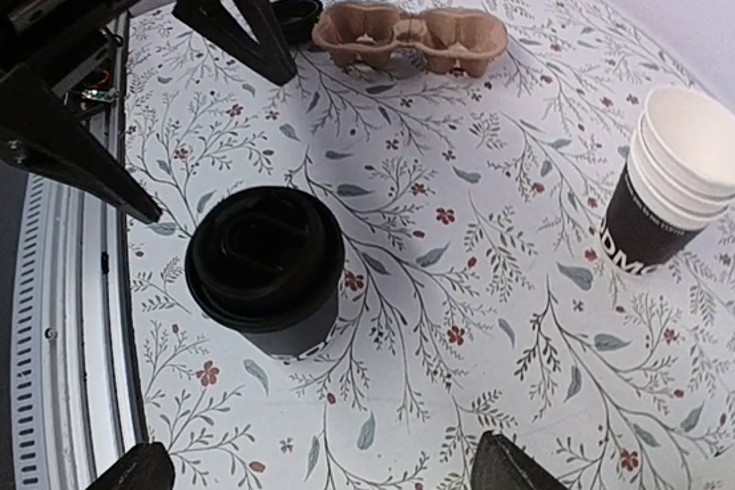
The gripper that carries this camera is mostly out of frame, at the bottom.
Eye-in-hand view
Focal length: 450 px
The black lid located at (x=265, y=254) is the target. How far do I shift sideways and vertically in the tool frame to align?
left by 25 mm, down by 21 mm
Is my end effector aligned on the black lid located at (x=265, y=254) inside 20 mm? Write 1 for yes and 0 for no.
0
